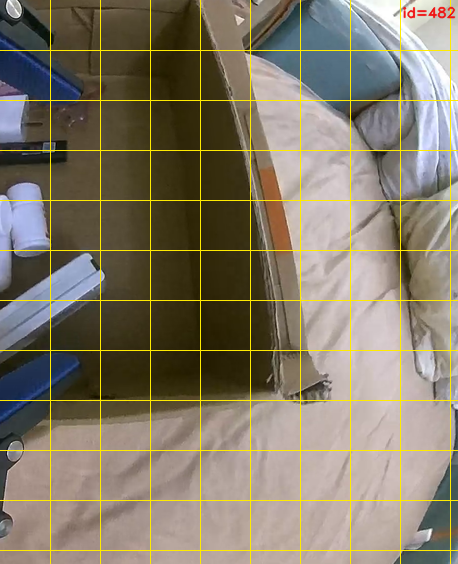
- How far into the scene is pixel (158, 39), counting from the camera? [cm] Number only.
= 20.9
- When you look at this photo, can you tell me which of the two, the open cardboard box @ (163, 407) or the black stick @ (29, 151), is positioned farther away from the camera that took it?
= black stick
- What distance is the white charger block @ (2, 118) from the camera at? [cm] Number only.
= 16.9
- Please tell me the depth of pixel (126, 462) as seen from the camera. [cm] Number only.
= 21.4
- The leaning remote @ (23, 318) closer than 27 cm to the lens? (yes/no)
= Yes
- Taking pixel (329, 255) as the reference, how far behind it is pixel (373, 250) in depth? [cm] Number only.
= 15.9
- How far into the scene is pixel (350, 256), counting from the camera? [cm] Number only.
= 54.2
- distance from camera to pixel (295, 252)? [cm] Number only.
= 41.8
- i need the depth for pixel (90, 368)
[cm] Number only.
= 19.1
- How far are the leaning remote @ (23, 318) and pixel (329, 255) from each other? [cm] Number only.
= 44.5
